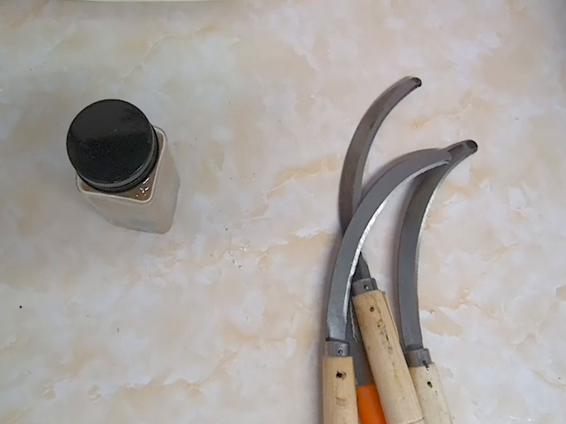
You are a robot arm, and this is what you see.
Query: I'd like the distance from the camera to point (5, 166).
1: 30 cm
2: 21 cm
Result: 1
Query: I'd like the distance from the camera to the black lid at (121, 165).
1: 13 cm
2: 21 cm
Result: 2
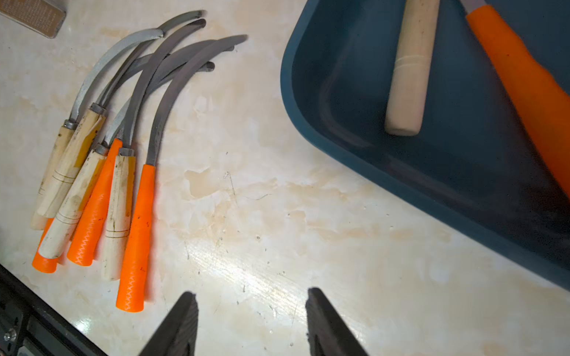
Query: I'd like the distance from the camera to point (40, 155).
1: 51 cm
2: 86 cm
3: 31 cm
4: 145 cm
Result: 3
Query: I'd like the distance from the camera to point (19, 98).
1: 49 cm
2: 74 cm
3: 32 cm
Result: 3
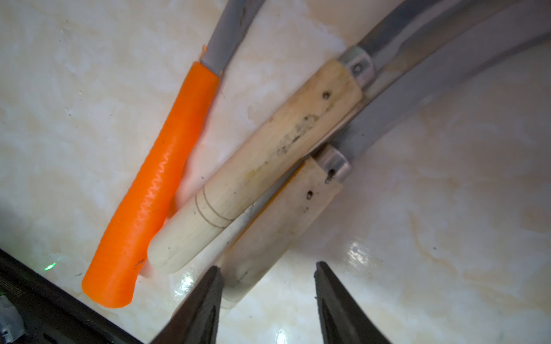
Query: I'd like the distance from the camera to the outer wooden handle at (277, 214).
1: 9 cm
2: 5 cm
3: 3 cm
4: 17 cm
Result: 1
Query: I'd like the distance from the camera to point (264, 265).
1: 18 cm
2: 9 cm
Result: 2
